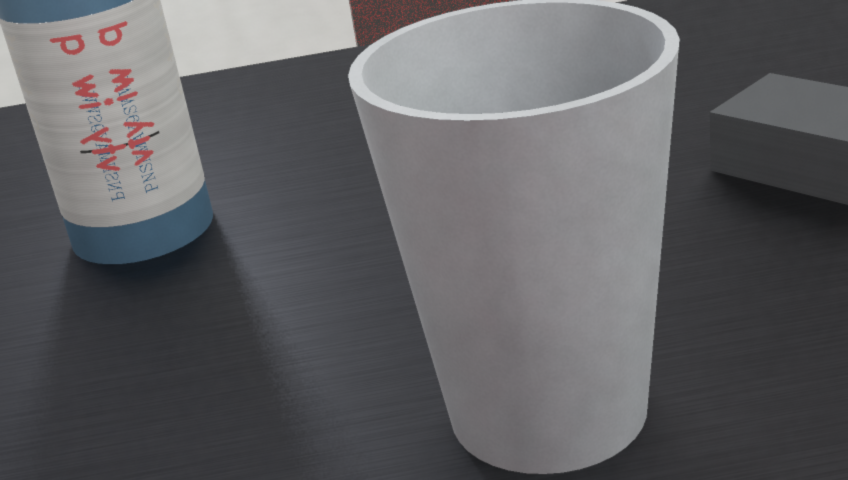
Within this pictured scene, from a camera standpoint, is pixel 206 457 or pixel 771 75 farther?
pixel 771 75

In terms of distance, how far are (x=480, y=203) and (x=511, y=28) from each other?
2.68 inches

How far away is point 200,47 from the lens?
2.643 metres

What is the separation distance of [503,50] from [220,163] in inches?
8.30

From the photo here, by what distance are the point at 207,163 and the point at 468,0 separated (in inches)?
54.66

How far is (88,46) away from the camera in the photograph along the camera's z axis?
0.375 m

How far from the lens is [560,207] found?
24.2cm

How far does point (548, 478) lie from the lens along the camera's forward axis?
28.4cm

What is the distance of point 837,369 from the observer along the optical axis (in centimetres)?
30.6

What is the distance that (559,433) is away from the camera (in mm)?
278

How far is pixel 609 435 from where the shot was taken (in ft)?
0.930

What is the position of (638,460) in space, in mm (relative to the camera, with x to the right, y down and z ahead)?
(52, 54, 286)

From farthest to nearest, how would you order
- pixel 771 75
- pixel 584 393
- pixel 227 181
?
pixel 227 181
pixel 771 75
pixel 584 393

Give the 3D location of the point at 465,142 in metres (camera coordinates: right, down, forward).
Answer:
(0.008, -0.019, 0.234)

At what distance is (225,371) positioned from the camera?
344 mm

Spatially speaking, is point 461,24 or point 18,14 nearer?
point 461,24

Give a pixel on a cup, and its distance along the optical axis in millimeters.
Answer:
(529, 214), 242 millimeters

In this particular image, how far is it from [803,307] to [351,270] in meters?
0.142
